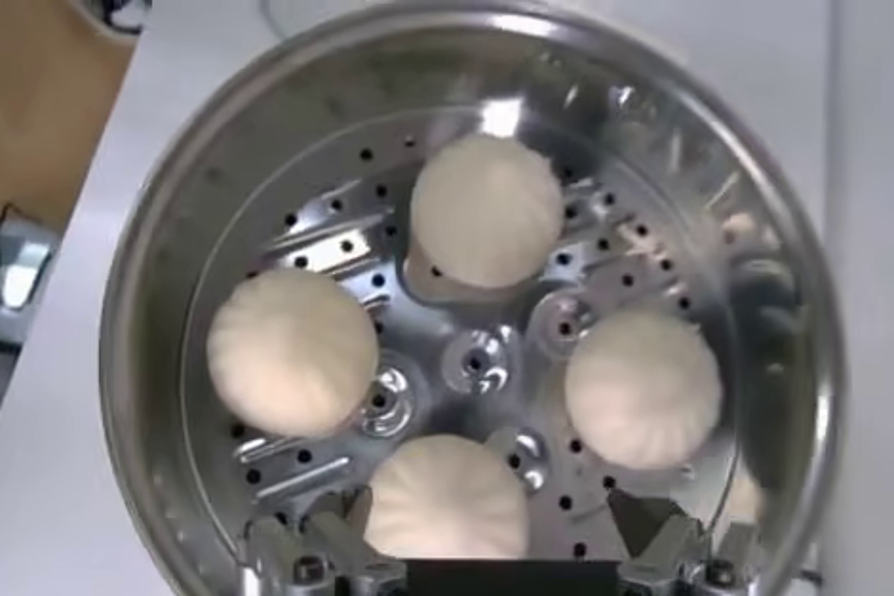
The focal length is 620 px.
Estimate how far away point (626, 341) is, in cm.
28.1
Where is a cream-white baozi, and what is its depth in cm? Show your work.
Position in the image: (293, 351)
Edges: (232, 295), (351, 413)
Size in pixels = sqrt((351 - 232)^2 + (413 - 295)^2) = 168 px
Physical size: about 7.3 cm
Depth = focal length * physical size / size in pixels = 620 * 7.3 / 168 = 26.9 cm
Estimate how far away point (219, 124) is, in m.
0.254
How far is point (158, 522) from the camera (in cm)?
21.9
